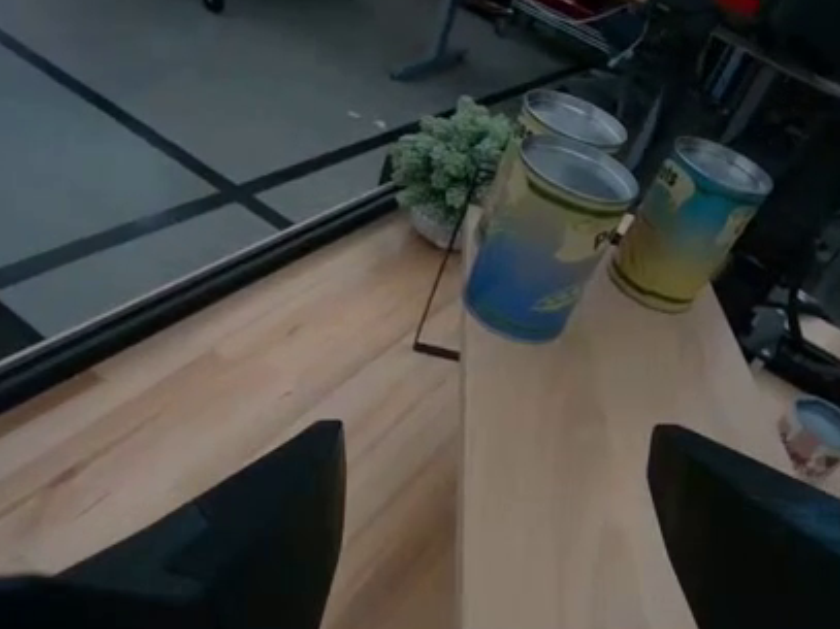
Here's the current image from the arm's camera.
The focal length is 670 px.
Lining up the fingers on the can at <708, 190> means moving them 15 centimeters right and 1 centimeter up.
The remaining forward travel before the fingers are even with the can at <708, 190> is 32 centimeters.
